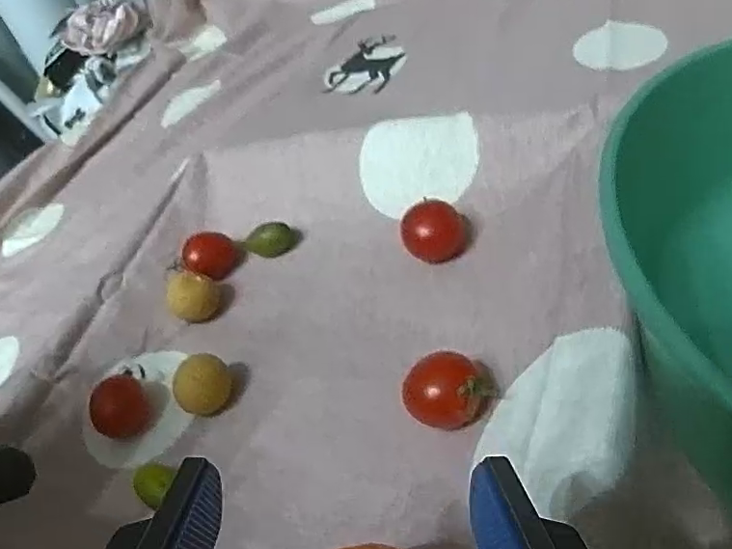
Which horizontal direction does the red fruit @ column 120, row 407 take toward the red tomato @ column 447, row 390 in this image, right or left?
right
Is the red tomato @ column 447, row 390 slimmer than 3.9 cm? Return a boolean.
true
